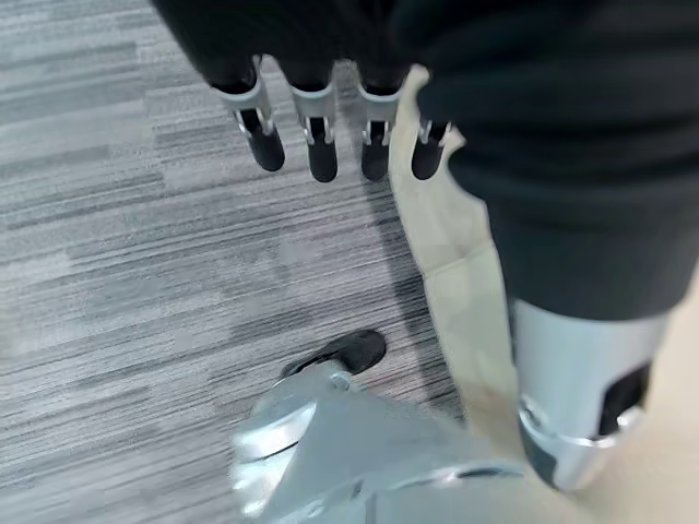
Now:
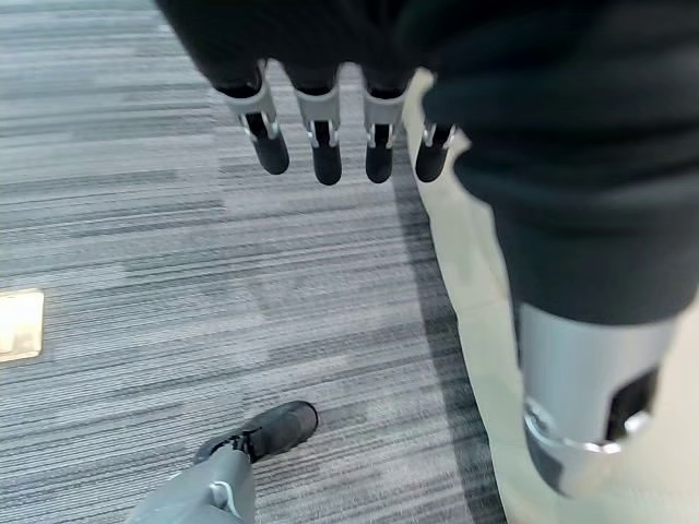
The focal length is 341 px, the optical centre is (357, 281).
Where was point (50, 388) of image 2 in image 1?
[11, 384]
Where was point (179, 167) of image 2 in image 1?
[112, 141]
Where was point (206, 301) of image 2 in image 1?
[159, 283]
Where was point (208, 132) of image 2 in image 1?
[138, 98]
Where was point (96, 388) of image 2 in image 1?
[57, 380]
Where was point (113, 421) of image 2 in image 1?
[78, 411]
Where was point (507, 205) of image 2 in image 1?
on the gripper
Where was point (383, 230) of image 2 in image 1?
[344, 191]
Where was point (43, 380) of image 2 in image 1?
[3, 377]
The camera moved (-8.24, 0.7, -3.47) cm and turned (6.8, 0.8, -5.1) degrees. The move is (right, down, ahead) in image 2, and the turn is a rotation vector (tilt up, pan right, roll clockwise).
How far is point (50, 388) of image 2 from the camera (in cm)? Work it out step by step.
In image 1: (11, 384)
Lens distortion: small
With the camera's turn undone = (11, 384) rotated by (-6.8, -0.8, 5.1) degrees = (-23, 398)
Shift in x = -23 - 50 = -73 px
Pixels from centre = -23 - 357 = -380 px
Depth = (focal length * move right - pixels from centre * move ahead) / shift = (341 * (-8.24) - (-380) * (-3.47)) / (-73) = (-2809.84 - 1318.6) / (-73) = -4128.44 / (-73) = 56.6 cm
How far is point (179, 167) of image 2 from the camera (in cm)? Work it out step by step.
In image 1: (112, 141)
Lens distortion: small
With the camera's turn undone = (112, 141) rotated by (-6.8, -0.8, 5.1) degrees = (127, 165)
Shift in x = 127 - 179 = -52 px
Pixels from centre = 127 - 357 = -230 px
Depth = (focal length * move right - pixels from centre * move ahead) / shift = (341 * (-8.24) - (-230) * (-3.47)) / (-52) = (-2809.84 - 798.1) / (-52) = -3607.94 / (-52) = 69.4 cm
